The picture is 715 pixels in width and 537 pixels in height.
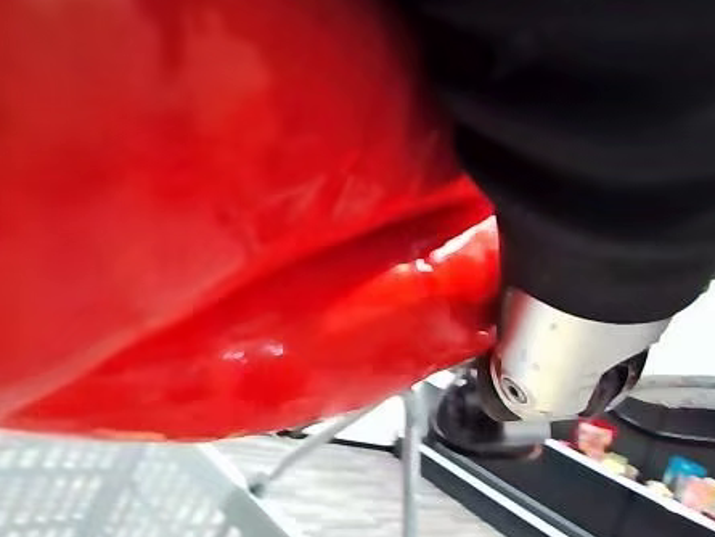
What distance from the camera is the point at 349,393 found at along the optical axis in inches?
4.44

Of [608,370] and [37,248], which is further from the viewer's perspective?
[608,370]

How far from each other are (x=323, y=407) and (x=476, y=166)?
0.063 metres

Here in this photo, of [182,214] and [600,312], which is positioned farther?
[600,312]

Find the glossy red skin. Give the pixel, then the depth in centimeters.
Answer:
[105,176], 5.3 centimeters

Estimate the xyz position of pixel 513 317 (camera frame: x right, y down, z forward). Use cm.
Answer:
(3.7, 1.2, 12.1)

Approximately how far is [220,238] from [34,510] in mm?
307

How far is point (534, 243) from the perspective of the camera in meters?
0.081

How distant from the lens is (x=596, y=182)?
0.064 m

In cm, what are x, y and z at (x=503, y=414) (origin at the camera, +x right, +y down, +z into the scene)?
(4.7, 4.8, 16.3)

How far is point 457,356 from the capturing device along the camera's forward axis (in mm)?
127

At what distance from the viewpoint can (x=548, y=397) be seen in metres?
0.136

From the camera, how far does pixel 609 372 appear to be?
0.138 metres

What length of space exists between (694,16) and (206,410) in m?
0.088

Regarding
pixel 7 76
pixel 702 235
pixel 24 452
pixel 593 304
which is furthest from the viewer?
pixel 24 452

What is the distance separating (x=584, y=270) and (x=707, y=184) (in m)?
0.024

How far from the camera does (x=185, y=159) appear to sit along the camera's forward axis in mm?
59

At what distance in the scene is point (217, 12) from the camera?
0.051 m
